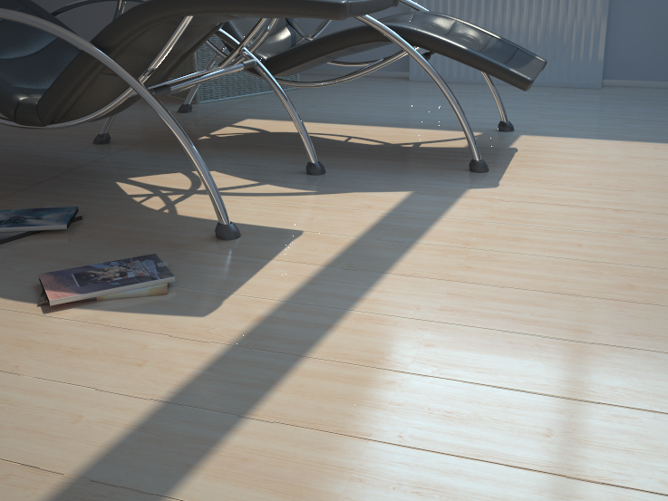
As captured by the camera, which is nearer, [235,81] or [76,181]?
[76,181]

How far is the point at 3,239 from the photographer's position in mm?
2412

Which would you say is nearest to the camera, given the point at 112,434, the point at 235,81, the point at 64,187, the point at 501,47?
the point at 112,434

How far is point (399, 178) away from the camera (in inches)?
119

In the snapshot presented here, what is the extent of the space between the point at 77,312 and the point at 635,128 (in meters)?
2.85

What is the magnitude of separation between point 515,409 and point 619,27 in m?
3.91

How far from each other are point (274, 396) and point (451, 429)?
351 mm

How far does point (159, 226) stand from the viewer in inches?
99.9

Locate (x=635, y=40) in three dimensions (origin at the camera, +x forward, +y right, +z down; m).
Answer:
(4.78, 1.82, -1.27)

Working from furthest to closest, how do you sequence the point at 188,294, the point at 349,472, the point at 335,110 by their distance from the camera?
the point at 335,110, the point at 188,294, the point at 349,472

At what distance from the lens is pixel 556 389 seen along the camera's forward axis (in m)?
1.59

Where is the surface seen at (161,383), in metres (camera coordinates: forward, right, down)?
(1.63, -0.35, 0.27)

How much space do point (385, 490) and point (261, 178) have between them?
1.91 metres

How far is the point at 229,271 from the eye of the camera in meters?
2.18

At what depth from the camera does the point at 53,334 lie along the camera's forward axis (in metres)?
1.84

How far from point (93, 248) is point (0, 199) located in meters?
0.69

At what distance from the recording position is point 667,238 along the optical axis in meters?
2.37

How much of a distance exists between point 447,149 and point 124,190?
138 centimetres

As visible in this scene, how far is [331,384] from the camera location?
1.62 meters

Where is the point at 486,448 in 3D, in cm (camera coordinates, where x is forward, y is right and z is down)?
(141, 26, 34)

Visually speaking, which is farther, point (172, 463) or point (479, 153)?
point (479, 153)

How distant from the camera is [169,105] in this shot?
4505 millimetres

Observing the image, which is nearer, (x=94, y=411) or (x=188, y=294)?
(x=94, y=411)
